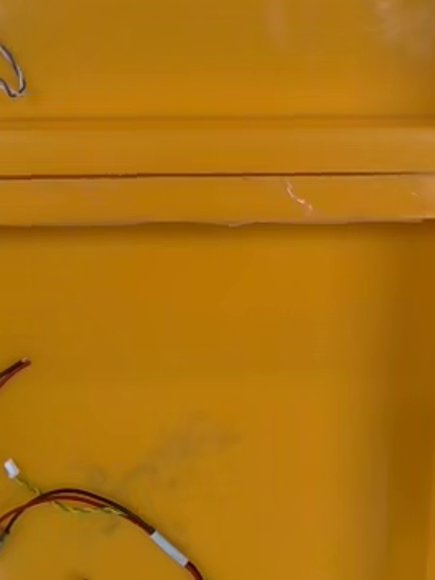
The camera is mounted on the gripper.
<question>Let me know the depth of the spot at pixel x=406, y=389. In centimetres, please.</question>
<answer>Looks like 31.4 cm.</answer>
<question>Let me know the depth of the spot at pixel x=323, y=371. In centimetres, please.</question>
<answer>Looks like 30.9 cm.</answer>
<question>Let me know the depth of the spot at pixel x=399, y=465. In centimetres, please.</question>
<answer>Looks like 32.3 cm.</answer>
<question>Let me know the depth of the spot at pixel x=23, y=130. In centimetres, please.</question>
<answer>Looks like 21.8 cm.</answer>
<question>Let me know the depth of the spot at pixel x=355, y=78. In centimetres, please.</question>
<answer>Looks like 27.9 cm.</answer>
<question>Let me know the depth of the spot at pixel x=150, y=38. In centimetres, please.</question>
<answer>Looks like 27.1 cm.</answer>
